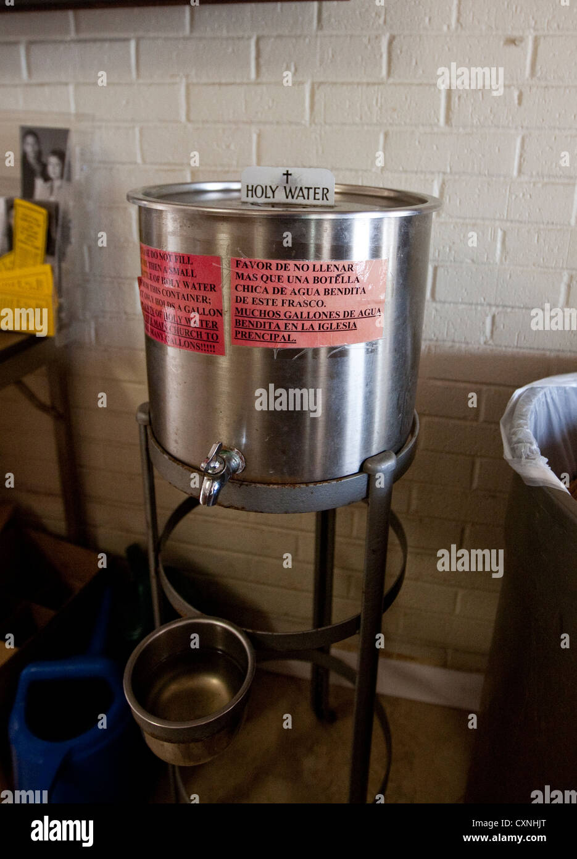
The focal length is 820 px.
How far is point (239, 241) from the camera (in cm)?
89.7
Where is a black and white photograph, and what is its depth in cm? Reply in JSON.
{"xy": [44, 164], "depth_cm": 140.5}
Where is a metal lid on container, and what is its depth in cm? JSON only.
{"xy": [234, 204], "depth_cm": 105.3}
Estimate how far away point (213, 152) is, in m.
1.349
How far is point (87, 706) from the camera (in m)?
1.404
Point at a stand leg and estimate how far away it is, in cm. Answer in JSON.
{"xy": [369, 616], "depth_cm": 107.5}
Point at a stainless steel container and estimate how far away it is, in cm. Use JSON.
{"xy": [274, 368], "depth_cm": 93.1}
